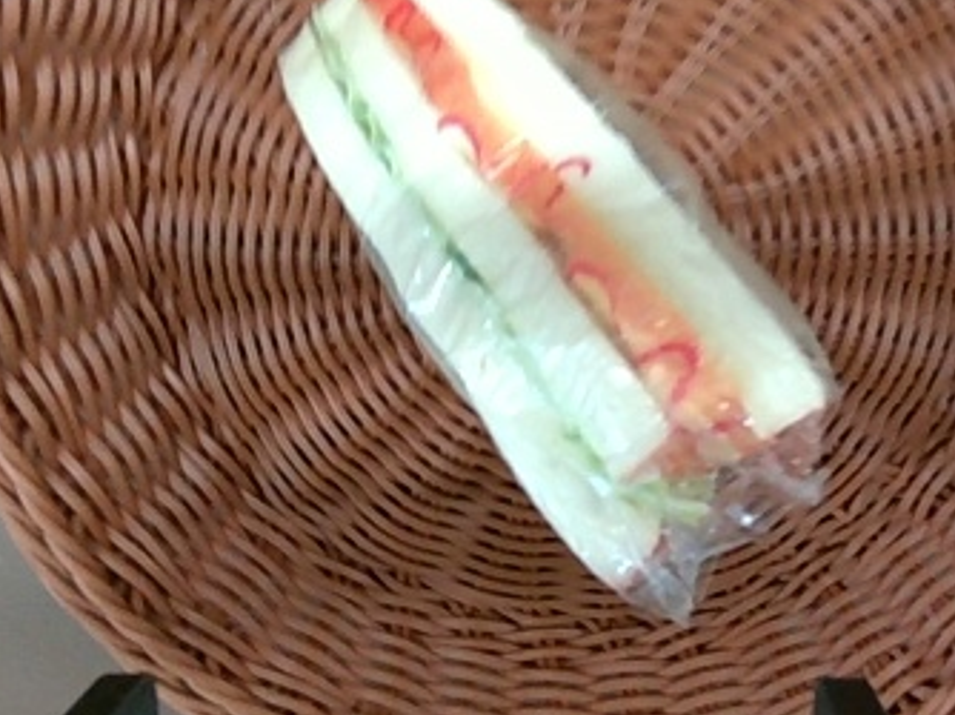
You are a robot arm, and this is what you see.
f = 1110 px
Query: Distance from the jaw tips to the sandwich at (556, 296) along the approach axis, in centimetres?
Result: 3.4
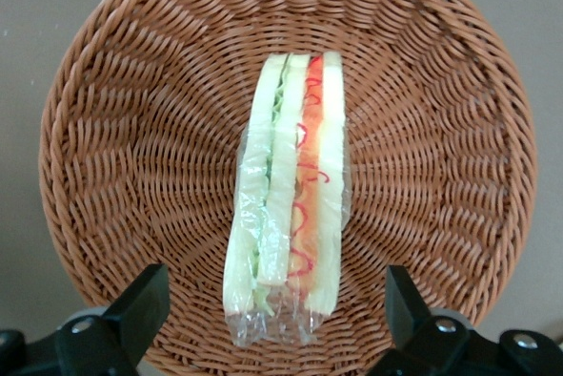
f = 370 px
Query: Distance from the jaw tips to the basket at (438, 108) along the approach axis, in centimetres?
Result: 9.6
